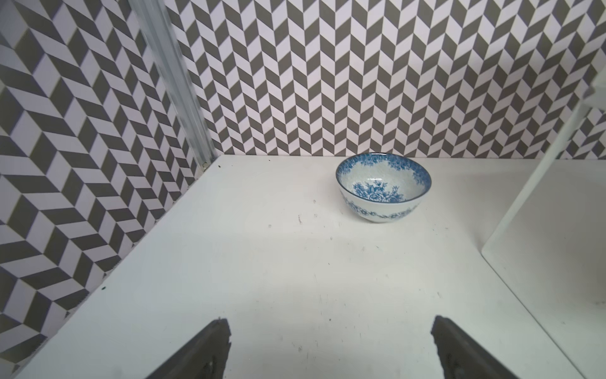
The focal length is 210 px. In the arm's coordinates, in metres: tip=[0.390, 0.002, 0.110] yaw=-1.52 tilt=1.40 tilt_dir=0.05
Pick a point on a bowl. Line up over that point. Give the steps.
Bowl: pixel (383, 187)
Spot straight below the gripper: below the image
Offset right in the image ~ 0.101 m
Offset up in the image ~ 0.226 m
Image right, in the arm's axes = (cos(yaw), sin(yaw)) = (cos(-1.52), sin(-1.52)) = (0.051, -0.999)
Image up, in the arm's axes = (-sin(yaw), cos(yaw)) = (0.999, 0.051)
Move = offset right * image right + offset up * image up = 0.101 * (0.051, -0.999) + 0.226 * (0.999, 0.051) = (0.231, -0.089) m
Target = tip + move = (0.390, 0.002) + (0.231, -0.089) = (0.621, -0.087) m
Length of the move = sqrt(0.231**2 + (-0.089)**2) = 0.248 m
Lined up before the move (within 0.02 m)? 0.248 >= 0.02, so no
